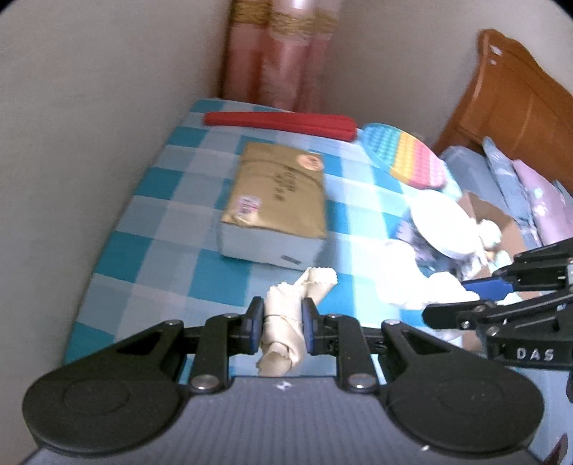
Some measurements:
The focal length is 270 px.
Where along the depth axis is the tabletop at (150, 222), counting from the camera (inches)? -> Looks like 10.8 in.
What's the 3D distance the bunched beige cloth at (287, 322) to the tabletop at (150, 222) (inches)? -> I'd say 8.6 in.
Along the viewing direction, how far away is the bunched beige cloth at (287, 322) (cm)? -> Its depth is about 13.2 cm.
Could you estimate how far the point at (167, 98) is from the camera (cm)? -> The camera is 31.9 cm from the point at (167, 98).
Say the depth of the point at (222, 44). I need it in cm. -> I'd say 47.3 cm.
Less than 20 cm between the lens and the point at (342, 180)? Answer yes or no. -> no
